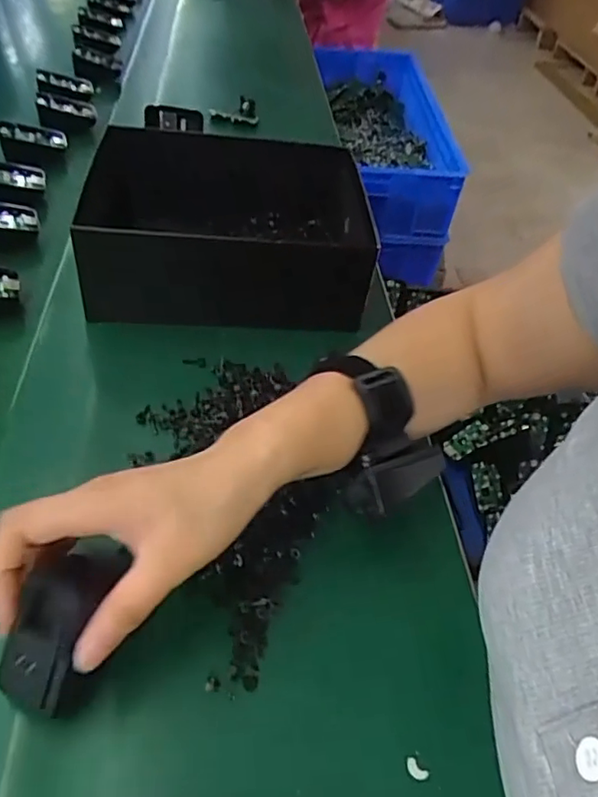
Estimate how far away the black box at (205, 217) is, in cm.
53.6
